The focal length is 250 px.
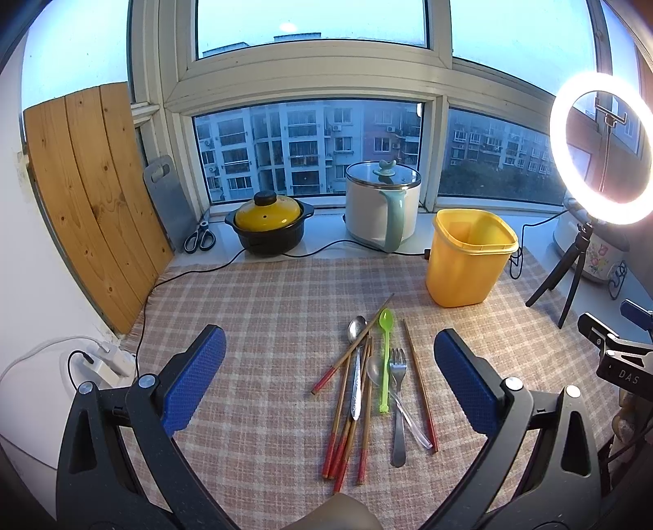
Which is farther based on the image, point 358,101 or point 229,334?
point 358,101

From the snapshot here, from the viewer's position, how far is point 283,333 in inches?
14.89

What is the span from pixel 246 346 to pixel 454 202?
27.36 inches

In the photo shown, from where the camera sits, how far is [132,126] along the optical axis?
350mm

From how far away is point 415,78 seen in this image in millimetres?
455

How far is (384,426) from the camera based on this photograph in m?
0.255

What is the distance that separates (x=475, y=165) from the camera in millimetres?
649

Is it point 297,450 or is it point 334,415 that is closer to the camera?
point 297,450

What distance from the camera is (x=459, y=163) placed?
2.126 feet

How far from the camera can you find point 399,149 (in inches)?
25.01

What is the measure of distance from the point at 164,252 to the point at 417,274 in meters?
0.570

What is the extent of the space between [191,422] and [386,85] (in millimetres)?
735

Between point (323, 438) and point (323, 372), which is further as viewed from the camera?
point (323, 372)

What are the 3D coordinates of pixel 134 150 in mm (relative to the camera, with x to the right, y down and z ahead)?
(-400, -224, 374)

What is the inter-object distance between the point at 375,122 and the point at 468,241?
39.3cm

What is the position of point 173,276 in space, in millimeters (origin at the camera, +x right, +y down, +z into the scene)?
(-342, 41, 488)

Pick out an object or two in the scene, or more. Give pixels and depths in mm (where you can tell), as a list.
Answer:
- white pot (382, 204): 474 mm
- yellow bin (469, 261): 322 mm
- counter (253, 310): 415 mm
- green plastic spoon (385, 359): 325 mm
- clear spoon (392, 391)
- metal spoon (356, 369): 317 mm

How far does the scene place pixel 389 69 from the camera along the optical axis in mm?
444
